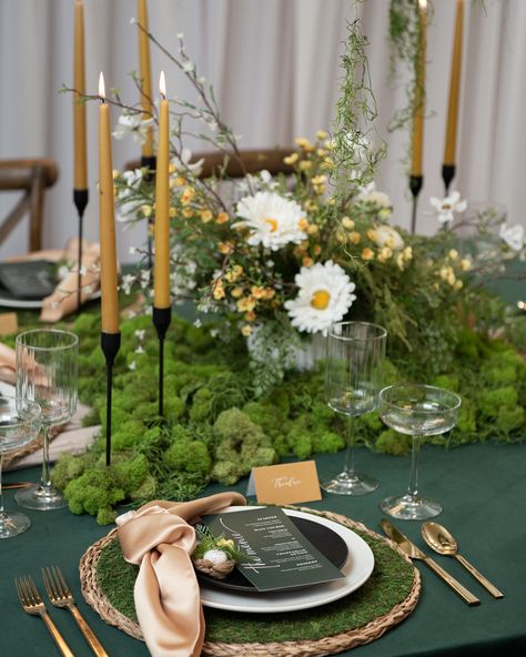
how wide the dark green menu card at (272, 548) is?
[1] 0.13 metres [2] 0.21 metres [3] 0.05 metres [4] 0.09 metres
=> 4
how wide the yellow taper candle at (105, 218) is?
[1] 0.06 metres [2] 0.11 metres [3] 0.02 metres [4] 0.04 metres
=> 3
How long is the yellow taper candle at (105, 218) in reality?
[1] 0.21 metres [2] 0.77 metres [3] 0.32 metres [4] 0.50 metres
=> 3
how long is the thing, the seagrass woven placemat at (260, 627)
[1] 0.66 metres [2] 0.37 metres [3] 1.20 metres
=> 2
